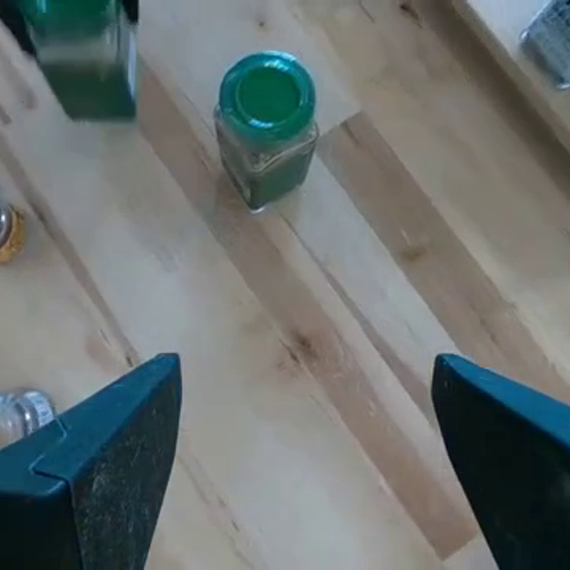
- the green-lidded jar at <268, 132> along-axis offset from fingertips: 15 cm
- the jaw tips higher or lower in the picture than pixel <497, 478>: higher
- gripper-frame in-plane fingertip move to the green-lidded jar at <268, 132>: left 1 cm, then up 4 cm
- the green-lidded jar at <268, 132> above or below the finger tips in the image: above
